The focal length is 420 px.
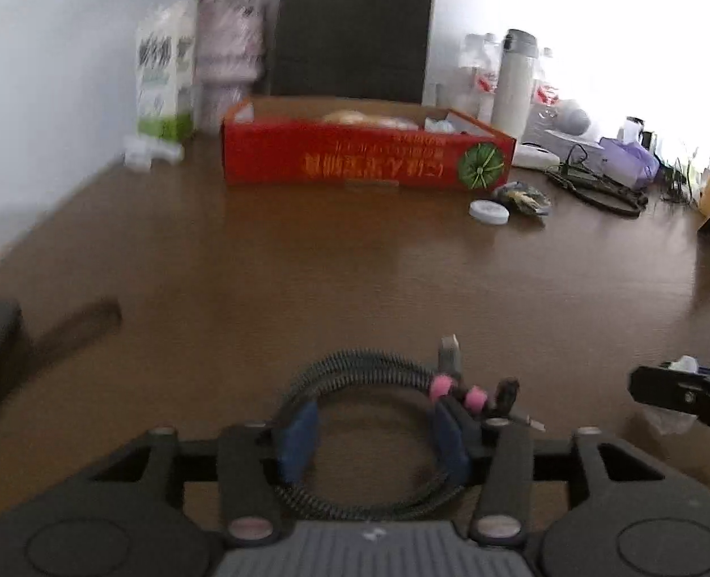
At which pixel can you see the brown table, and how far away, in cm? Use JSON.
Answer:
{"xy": [324, 273], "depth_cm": 29.4}

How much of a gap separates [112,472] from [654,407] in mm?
226

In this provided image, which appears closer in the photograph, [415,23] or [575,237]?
[575,237]

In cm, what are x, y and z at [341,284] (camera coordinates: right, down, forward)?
(-0.9, -0.3, 28.3)

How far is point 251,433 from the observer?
9.5 cm

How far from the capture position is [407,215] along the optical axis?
1.296ft

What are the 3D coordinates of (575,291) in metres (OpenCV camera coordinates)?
(0.173, 0.002, 0.301)

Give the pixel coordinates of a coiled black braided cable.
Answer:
(375,369)

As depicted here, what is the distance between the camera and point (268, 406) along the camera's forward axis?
0.622 feet

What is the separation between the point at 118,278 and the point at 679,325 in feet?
1.436

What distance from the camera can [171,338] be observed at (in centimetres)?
22.4

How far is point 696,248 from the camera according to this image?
1.447 ft

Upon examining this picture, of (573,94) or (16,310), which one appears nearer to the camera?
(16,310)

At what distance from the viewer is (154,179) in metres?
0.453

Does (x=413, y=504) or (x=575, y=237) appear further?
(x=575, y=237)

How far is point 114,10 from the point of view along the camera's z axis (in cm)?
59.5

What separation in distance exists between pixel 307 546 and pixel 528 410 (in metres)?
0.171

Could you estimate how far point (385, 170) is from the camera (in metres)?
0.445

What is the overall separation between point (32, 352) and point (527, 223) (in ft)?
1.453
